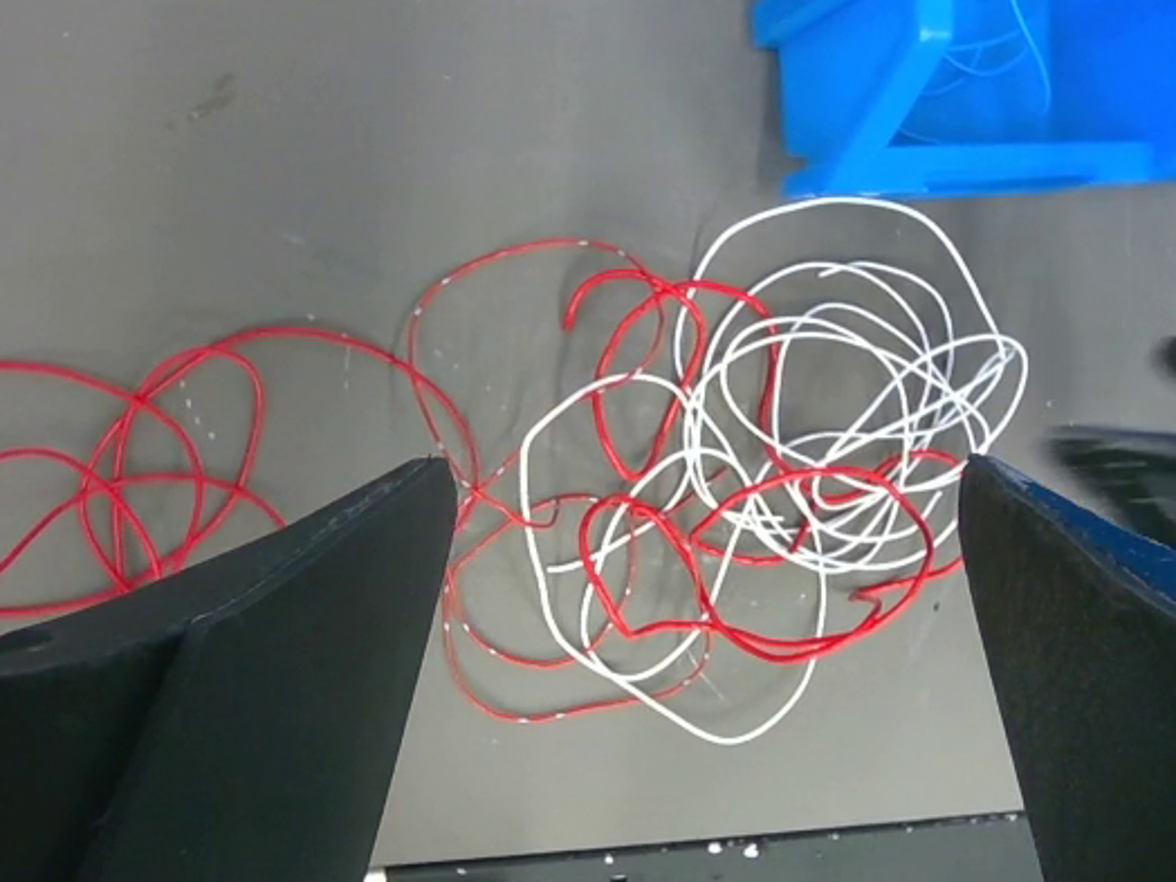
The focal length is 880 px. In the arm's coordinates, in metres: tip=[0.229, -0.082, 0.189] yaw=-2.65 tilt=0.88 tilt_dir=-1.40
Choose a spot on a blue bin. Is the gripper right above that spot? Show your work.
Blue bin: at (1004, 5)
Where the gripper would land: (530, 397)
Gap right in the picture ≈ 0.197 m
Gap up in the picture ≈ 0.158 m
Picture right, in the arm's axes = (cos(yaw), sin(yaw)) = (cos(-2.65), sin(-2.65)) = (-0.882, -0.472)
Picture up, in the arm's axes = (-sin(yaw), cos(yaw)) = (0.472, -0.882)
Move = gap right · picture right + gap up · picture up = 0.197 · (-0.882, -0.472) + 0.158 · (0.472, -0.882) = (-0.099, -0.232) m
Target = tip + move = (0.229, -0.082) + (-0.099, -0.232) = (0.130, -0.314) m
Length of the move = √((-0.099)² + (-0.232)²) = 0.252 m
Lined up (within 0.02 m)? 0.252 ≥ 0.02, so no
